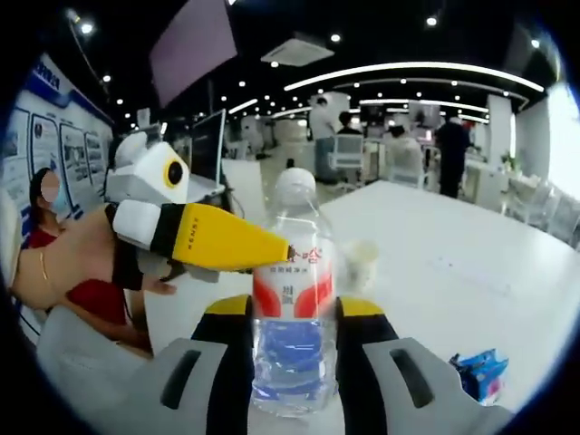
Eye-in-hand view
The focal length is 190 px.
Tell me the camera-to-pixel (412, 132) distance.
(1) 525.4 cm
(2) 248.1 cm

(2)

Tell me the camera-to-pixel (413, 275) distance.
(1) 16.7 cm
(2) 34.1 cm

(2)

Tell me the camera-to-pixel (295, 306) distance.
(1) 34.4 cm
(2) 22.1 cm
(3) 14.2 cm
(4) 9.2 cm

(4)

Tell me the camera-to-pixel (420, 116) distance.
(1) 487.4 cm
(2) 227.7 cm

(2)

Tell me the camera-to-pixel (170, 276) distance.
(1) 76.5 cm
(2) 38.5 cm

(2)

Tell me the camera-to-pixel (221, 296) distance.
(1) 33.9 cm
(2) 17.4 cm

(1)

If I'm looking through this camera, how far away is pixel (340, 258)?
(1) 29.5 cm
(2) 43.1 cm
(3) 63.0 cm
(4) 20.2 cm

(2)

